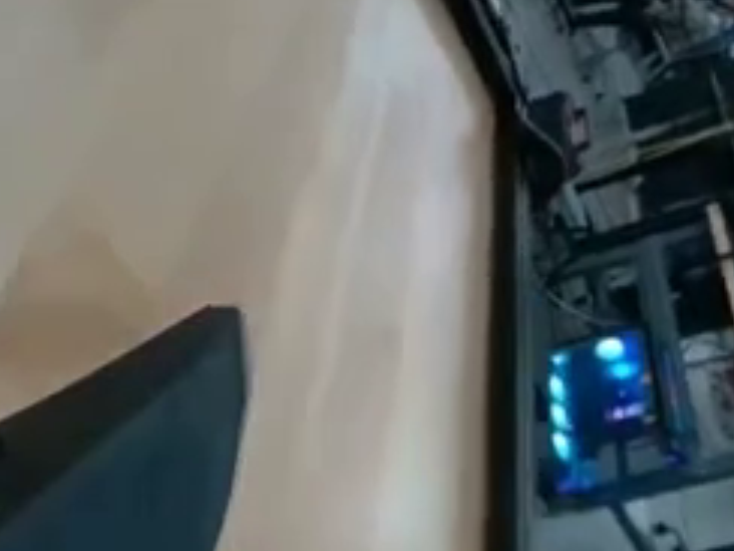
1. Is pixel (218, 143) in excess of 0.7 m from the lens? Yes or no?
No.
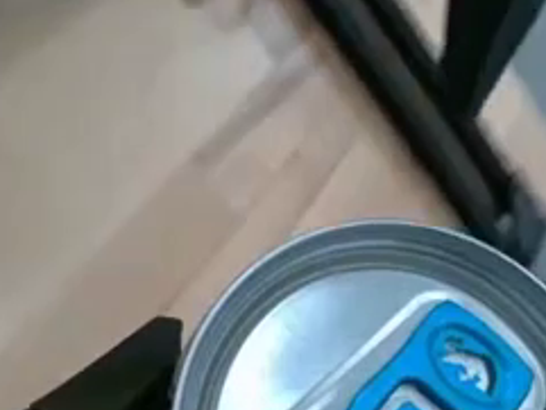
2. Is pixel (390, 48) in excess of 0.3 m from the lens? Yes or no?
Yes.
